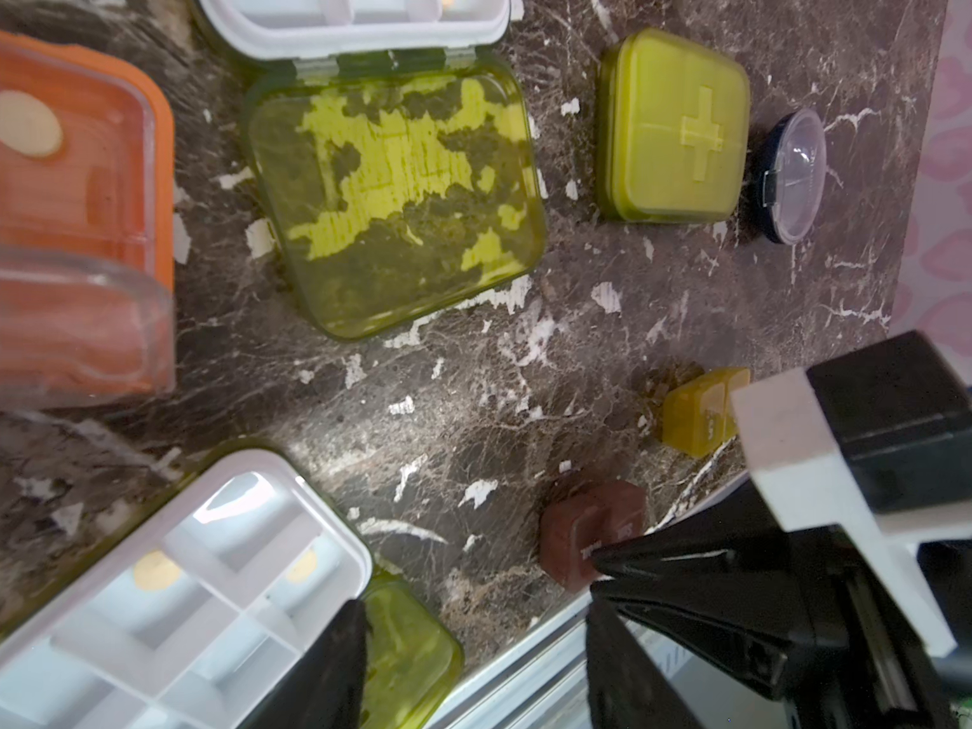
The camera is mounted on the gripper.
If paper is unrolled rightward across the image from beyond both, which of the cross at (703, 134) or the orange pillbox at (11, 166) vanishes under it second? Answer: the cross
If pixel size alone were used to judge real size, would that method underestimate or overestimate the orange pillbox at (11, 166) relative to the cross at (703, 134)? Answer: overestimate
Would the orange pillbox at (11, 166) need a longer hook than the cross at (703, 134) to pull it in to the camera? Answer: no
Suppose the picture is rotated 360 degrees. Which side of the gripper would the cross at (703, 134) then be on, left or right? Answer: right
